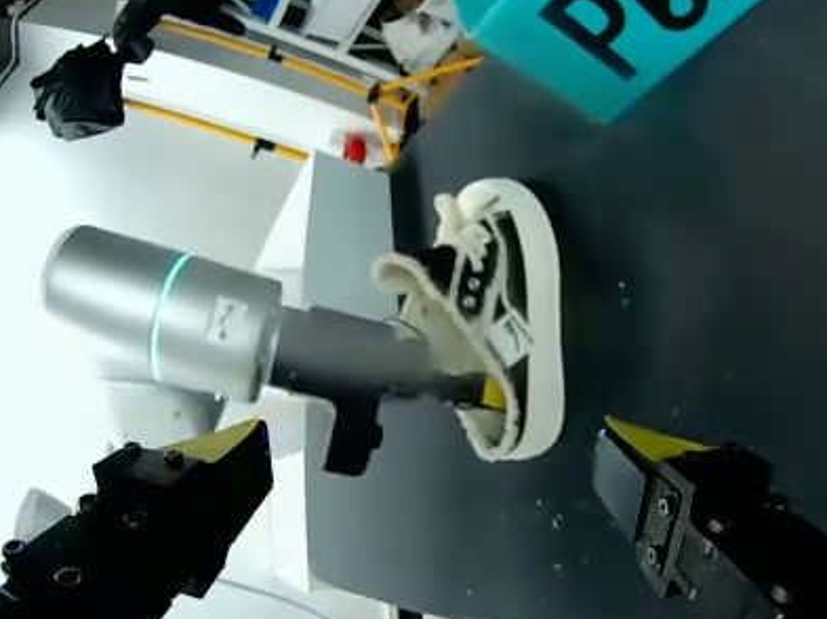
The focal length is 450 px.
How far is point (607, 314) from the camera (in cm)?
32.3
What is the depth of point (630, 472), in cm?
8.3
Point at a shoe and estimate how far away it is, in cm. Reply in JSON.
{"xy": [482, 289], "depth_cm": 35.0}
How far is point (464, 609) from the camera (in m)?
0.352
